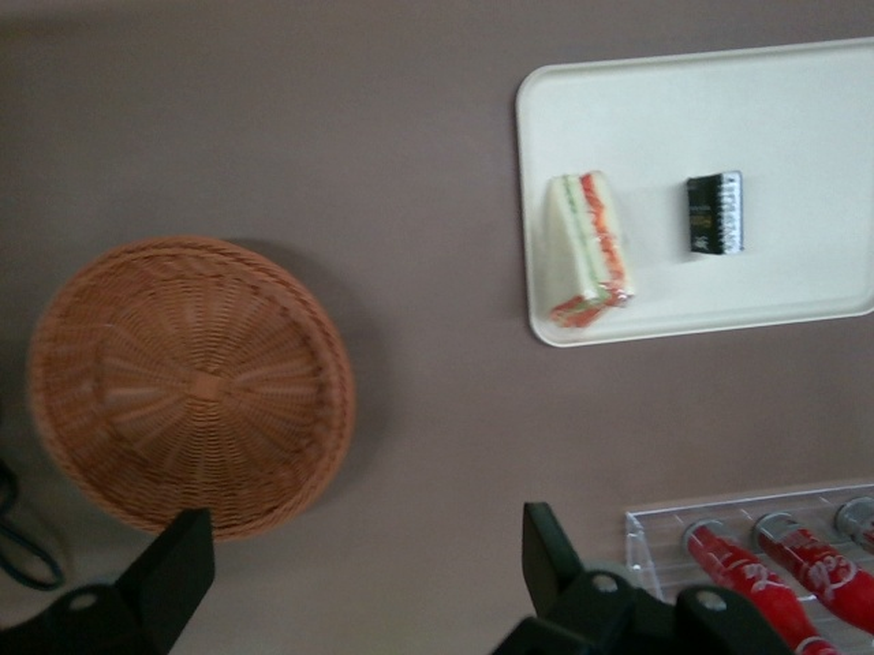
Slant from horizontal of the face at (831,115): 0°
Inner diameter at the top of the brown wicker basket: 0.28 m
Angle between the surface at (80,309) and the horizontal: 52°
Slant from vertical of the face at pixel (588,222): 40°
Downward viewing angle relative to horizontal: 79°
